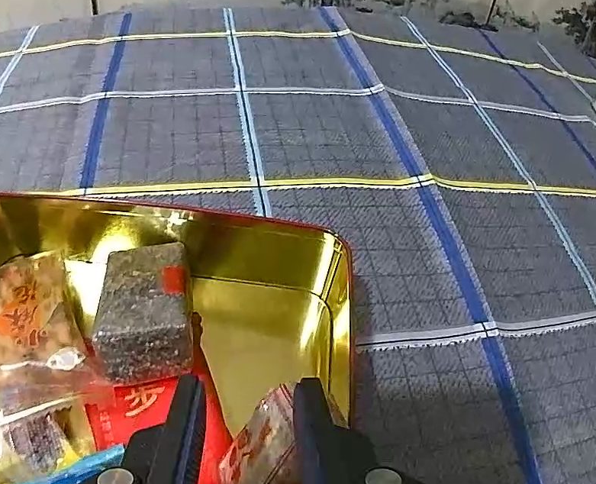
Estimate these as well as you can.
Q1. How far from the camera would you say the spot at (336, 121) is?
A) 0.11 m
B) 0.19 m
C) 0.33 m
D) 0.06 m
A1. C) 0.33 m

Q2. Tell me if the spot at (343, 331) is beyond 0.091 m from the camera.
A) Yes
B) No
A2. A) Yes

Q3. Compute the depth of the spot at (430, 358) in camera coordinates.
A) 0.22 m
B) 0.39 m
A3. A) 0.22 m

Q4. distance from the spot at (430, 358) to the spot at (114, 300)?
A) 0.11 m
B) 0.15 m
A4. B) 0.15 m

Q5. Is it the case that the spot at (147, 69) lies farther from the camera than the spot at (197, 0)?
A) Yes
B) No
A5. B) No

